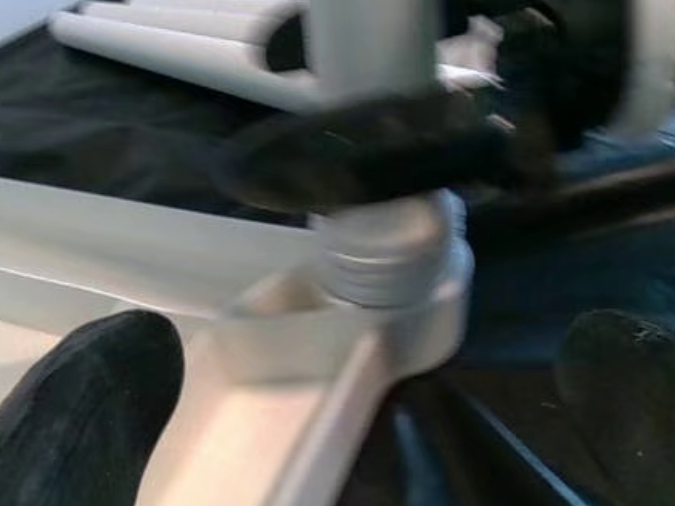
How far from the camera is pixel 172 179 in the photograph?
0.312 metres

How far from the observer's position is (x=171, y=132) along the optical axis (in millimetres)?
350

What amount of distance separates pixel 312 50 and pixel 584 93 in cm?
6.4

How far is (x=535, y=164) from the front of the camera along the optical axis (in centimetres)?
14.3

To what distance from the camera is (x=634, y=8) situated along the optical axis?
14.5cm

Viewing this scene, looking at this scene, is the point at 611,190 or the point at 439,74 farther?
the point at 611,190

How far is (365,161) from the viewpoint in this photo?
0.468 ft

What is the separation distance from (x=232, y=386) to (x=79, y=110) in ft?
0.869

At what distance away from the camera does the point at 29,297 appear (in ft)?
0.776

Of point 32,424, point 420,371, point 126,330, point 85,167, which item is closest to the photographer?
point 32,424

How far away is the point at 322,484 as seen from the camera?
17.1 centimetres

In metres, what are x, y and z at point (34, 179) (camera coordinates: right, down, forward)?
(-0.157, -0.038, 0.336)

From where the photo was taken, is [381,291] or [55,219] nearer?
[381,291]

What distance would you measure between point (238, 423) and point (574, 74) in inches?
5.11

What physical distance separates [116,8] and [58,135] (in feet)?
0.447

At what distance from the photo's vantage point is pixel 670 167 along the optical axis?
27.5 cm

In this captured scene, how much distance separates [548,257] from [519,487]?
0.098 metres

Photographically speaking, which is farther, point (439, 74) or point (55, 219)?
point (55, 219)

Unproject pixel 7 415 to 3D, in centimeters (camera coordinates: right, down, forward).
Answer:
(-3.4, 1.7, 6.6)

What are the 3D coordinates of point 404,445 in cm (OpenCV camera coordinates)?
(2.0, 5.6, 19.0)

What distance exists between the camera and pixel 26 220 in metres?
0.280

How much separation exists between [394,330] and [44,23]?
488 millimetres

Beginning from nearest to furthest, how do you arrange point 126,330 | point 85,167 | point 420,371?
point 126,330, point 420,371, point 85,167
